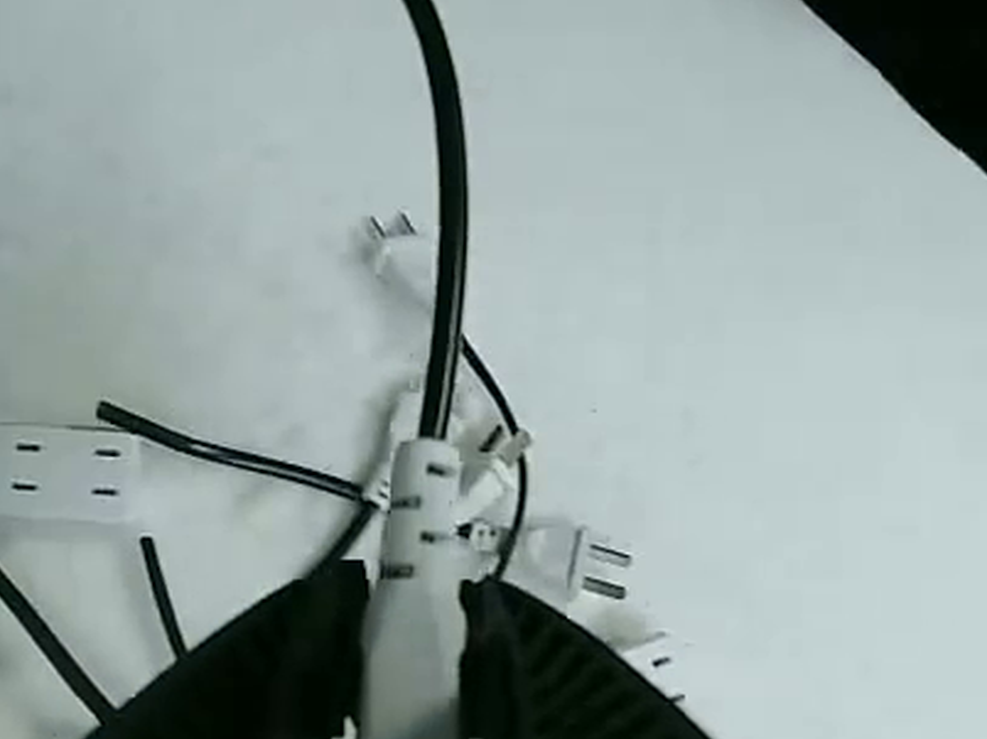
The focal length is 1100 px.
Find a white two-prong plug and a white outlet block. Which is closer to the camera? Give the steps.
White two-prong plug: pixel (548, 558), depth ≈ 35.7 cm
White outlet block: pixel (52, 470), depth ≈ 31.6 cm
Depths: 31.6 < 35.7
Answer: white outlet block
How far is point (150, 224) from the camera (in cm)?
36.9
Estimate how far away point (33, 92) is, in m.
0.375
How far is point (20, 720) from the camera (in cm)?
30.5
